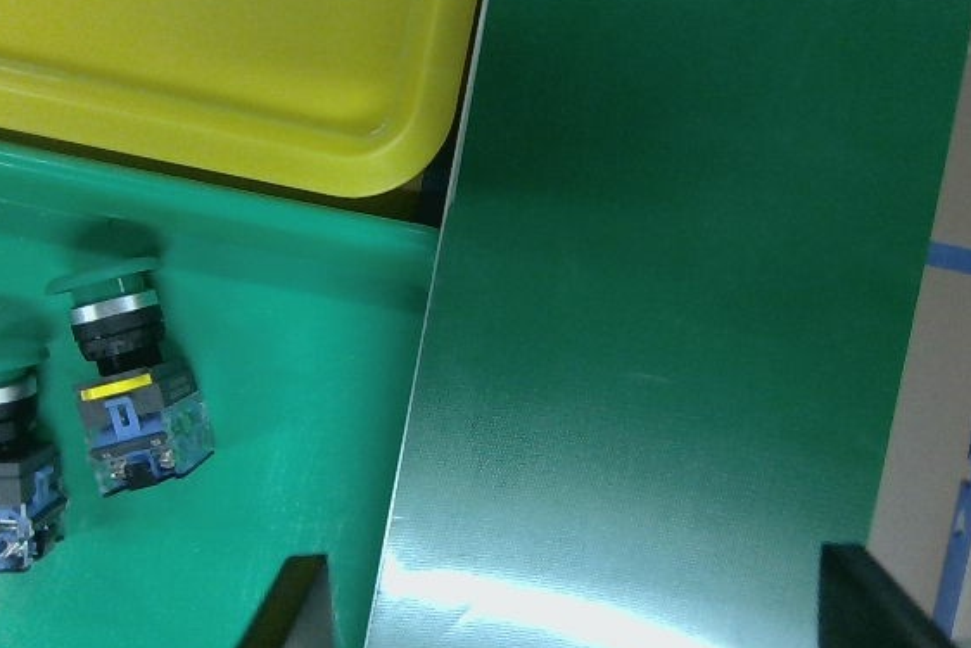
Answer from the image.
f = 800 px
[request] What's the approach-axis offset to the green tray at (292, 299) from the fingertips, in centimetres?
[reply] Counting only the direction the gripper points, the green tray at (292, 299) is ahead of the jaw tips by 15.0 centimetres.
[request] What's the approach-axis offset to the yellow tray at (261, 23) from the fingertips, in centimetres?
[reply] Counting only the direction the gripper points, the yellow tray at (261, 23) is ahead of the jaw tips by 15.7 centimetres.
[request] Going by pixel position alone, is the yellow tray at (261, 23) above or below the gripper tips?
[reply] In the photo, the yellow tray at (261, 23) is above the gripper tips.
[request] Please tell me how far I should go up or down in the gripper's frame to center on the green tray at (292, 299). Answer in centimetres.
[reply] In the eye-in-hand camera, the up/down gap between the gripper's aim and the green tray at (292, 299) is 3.3 centimetres up.
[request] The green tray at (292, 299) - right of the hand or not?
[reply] nope
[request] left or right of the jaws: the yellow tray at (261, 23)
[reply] The yellow tray at (261, 23) lies to the gripper's left.
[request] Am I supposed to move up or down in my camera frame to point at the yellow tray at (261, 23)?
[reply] For pointing at the yellow tray at (261, 23), the required shift in the wrist image is up.
